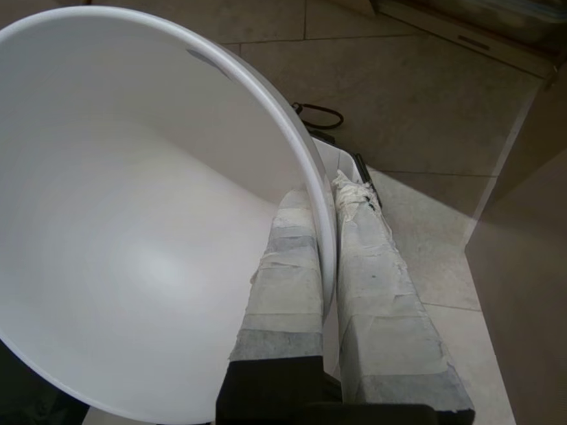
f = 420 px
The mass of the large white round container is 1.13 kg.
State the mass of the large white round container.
1.13 kg
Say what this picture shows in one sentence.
A gripper with two tape-wrapped fingers is holding the rim of a large, round white container above a tiled floor.
Find the distance between the tiled floor seen at (432, 111) and the camera. Answer in centimeters. Answer in JSON.
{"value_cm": 104.8}
Find the distance between the surface at (475, 160) and the tiled floor seen at (432, 111). Answer in centimeters. Answer in JSON.
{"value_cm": 16.1}
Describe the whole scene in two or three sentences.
A big, round white container with a smooth, empty interior fills the left side of the view, its rim between two gripper fingers wrapped in worn, pale tape. Below is a tiled floor in grey-brown tones, partly in shadow, with a dark loop and part of another white object visible behind the fingers. A plain brownish surface runs along the right side.
